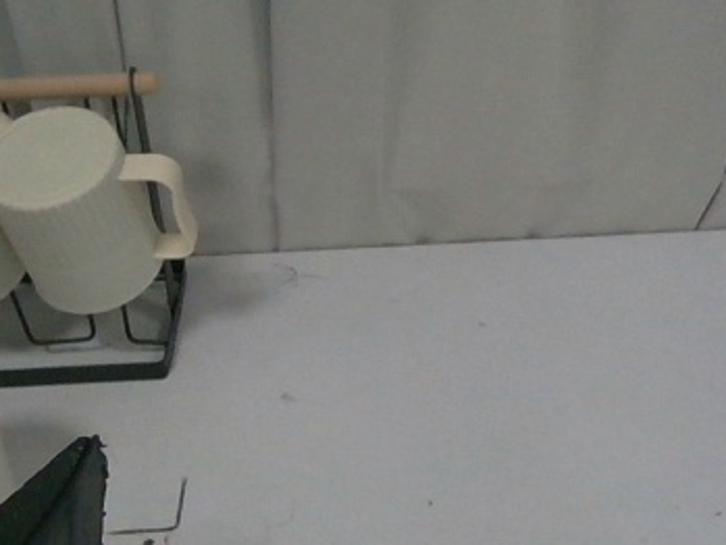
Check whether the width of the cup at pixel 61,184 is under 5 cm. Answer yes or no. -> no
Looking at this photo, what's the depth of the cup at pixel 61,184? -> 42.2 cm
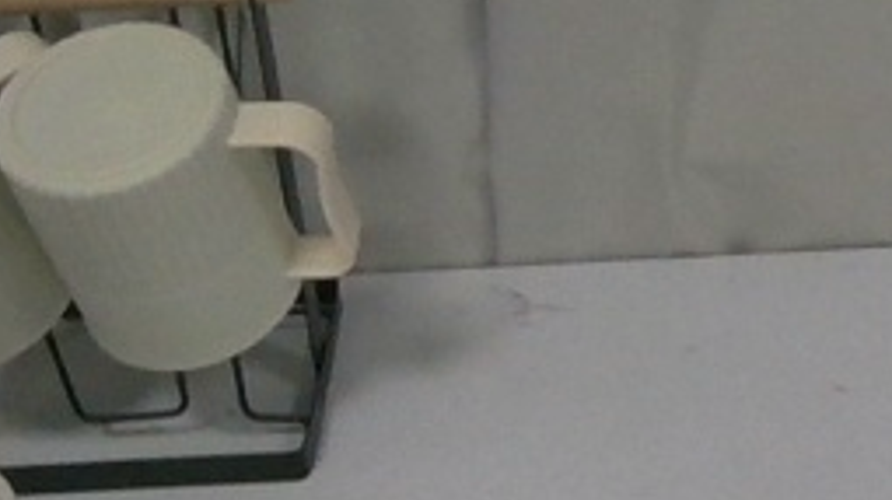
Looking at this photo, what's the depth of the cup at pixel 131,152? -> 42.2 cm
